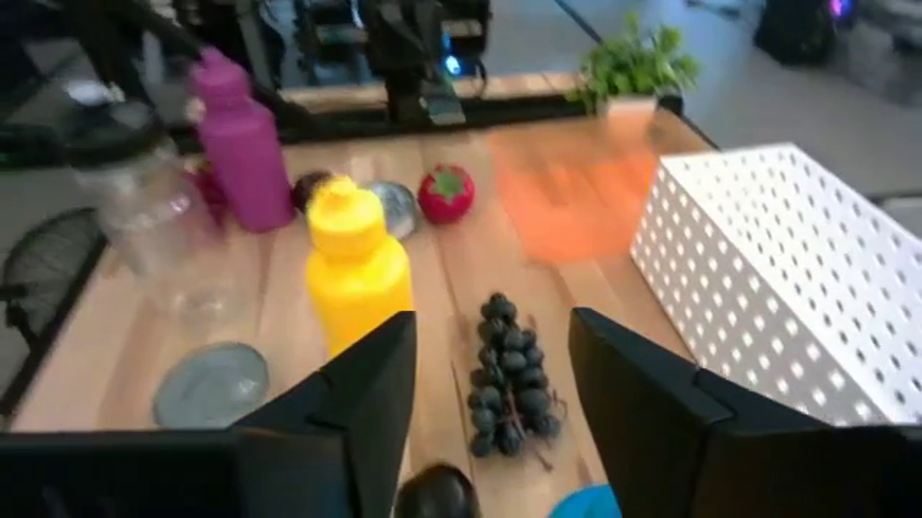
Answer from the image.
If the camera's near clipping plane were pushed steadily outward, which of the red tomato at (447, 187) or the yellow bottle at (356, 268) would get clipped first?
the yellow bottle
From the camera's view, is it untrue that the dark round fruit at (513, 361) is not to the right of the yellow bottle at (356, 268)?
yes
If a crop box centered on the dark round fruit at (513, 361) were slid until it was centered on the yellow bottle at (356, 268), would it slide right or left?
left
